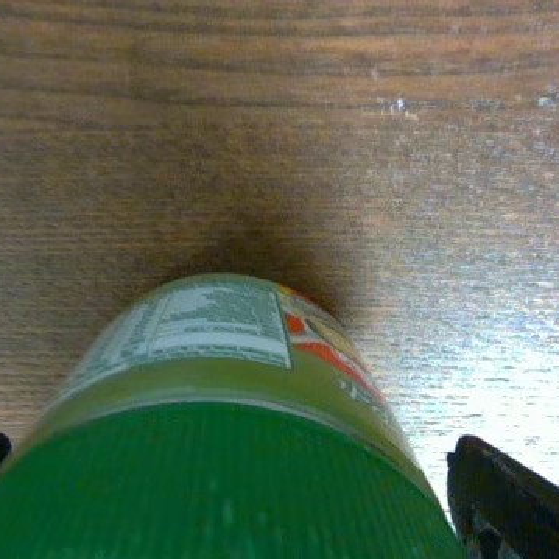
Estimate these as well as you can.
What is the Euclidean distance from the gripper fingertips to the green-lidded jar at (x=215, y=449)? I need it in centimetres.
~3.2 cm
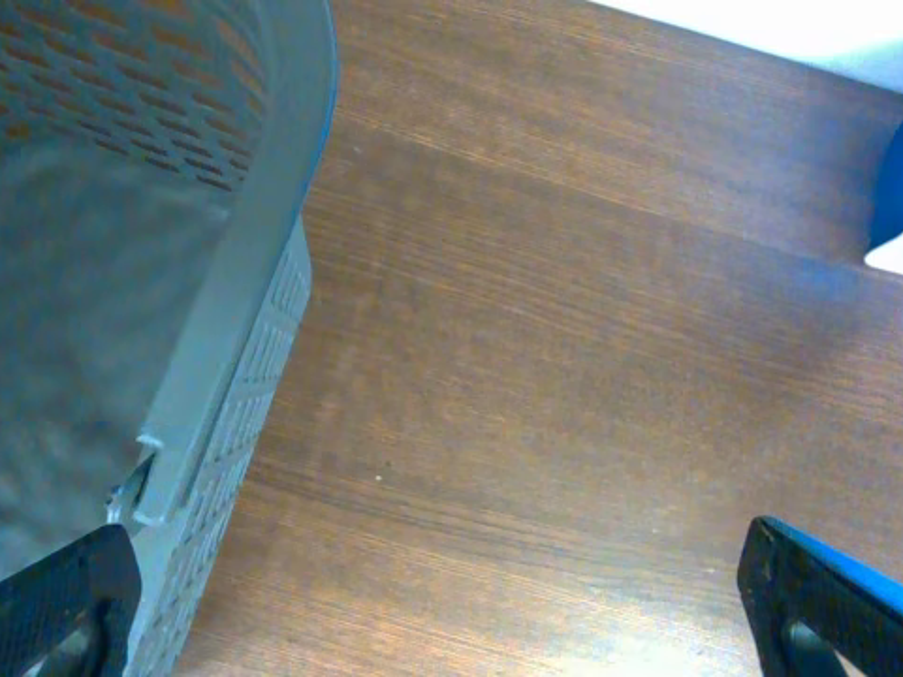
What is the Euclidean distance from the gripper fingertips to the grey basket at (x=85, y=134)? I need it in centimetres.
~41.6 cm
